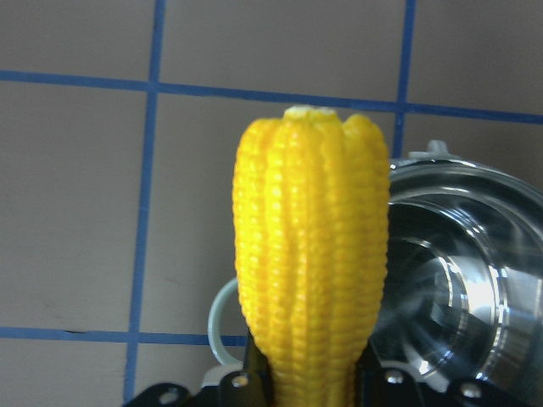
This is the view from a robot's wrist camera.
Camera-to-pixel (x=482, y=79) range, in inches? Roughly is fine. 16 inches
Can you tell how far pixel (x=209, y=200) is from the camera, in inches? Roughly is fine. 15 inches
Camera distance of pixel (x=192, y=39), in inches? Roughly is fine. 15 inches
